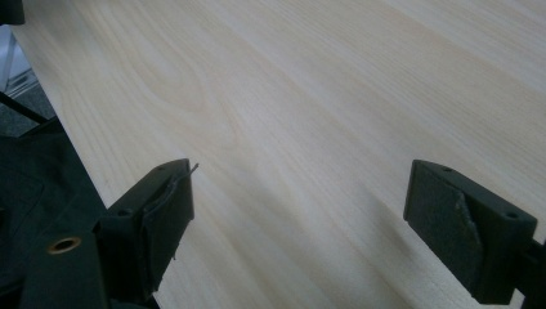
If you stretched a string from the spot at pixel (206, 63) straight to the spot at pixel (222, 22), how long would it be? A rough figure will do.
around 0.03 metres
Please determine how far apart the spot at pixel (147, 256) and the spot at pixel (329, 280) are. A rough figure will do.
around 0.07 metres
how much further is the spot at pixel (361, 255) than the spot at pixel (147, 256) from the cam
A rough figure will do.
around 0.05 metres
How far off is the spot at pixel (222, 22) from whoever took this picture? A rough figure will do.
around 0.18 metres
